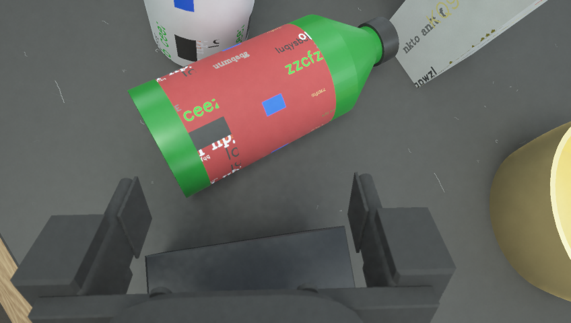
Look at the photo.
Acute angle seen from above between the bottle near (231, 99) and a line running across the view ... 31 degrees
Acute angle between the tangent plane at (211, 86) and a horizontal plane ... 9 degrees
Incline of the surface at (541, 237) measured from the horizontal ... 86 degrees
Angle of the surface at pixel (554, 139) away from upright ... 3 degrees
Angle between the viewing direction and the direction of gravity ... 18 degrees
